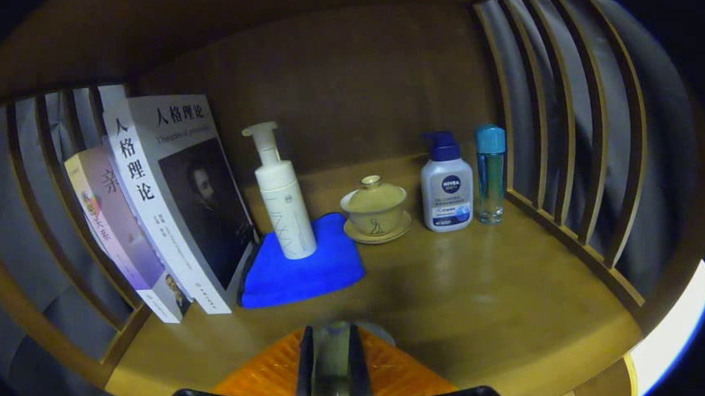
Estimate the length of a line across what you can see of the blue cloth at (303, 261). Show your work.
True size ≈ 13.1 cm
Endpoints: (245, 281), (354, 244)
Size in the image = √((354 - 245)² + (281 - 244)²) = 115 px
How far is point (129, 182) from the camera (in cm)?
19.0
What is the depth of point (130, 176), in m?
0.19
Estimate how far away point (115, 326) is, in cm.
21.7
